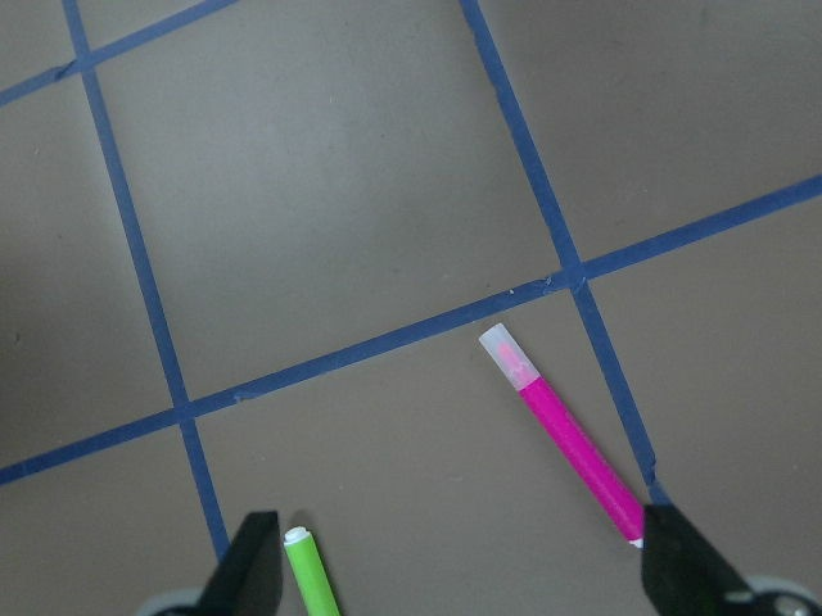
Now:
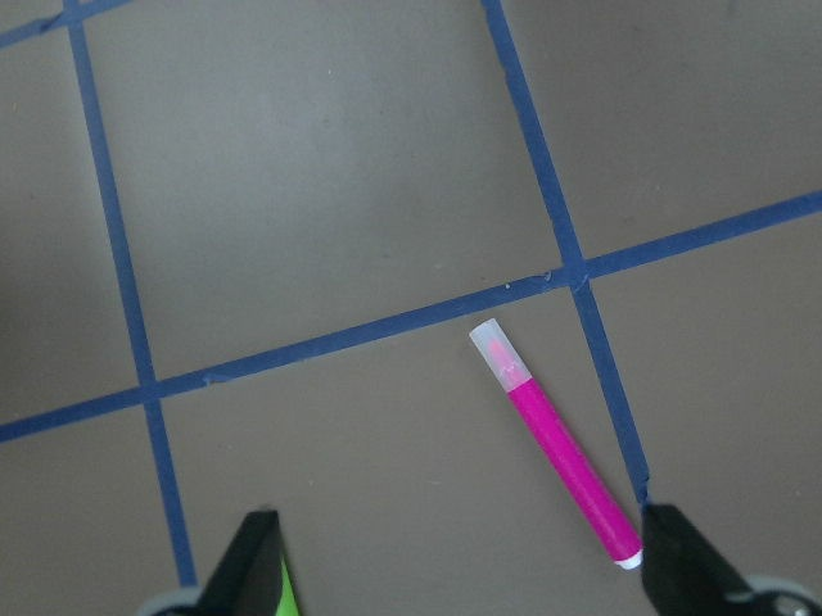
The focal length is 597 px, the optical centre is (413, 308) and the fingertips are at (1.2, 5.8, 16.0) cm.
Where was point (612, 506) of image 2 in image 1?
[622, 490]
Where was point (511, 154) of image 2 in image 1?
[507, 168]
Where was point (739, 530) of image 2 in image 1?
[743, 505]
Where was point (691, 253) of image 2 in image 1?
[682, 250]
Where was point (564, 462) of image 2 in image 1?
[576, 453]
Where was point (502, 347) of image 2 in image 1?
[511, 349]
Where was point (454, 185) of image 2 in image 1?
[454, 200]
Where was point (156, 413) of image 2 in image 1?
[191, 432]
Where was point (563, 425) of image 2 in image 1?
[572, 418]
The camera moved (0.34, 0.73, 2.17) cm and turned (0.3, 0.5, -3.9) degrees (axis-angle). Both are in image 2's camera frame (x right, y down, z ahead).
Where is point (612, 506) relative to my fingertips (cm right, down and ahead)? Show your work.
In image 1: (622, 490)
Lens distortion: small
With the camera's turn undone = (622, 490) rotated by (-0.3, -0.5, 3.9) degrees = (604, 506)
Parallax in x = 604 - 612 = -8 px, too small to triangulate
Estimated depth ≈ 28.1 cm
Right of the camera = (x - centre x) × depth / focal length = (612 - 413) × 28.1 / 597 = 9.4 cm
Down from the camera = (y - centre y) × depth / focal length = (506 - 308) × 28.1 / 597 = 9.3 cm
Offset = (right, down, depth) - fingertips = (9.4, 9.3, 28.1) - (1.2, 5.8, 16.0) = (8.2, 3.5, 12.1) cm
Between the fingers? no
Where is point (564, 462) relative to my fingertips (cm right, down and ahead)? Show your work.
In image 1: (576, 453)
Lens distortion: small
With the camera's turn undone = (576, 453) rotated by (-0.3, -0.5, 3.9) degrees = (560, 467)
Parallax in y = 467 - 462 = 5 px, too small to triangulate
Estimated depth ≈ 28.5 cm
Right of the camera = (x - centre x) × depth / focal length = (564 - 413) × 28.5 / 597 = 7.2 cm
Down from the camera = (y - centre y) × depth / focal length = (462 - 308) × 28.5 / 597 = 7.4 cm
Offset = (right, down, depth) - fingertips = (7.2, 7.4, 28.5) - (1.2, 5.8, 16.0) = (6.0, 1.6, 12.5) cm
Between the fingers? no
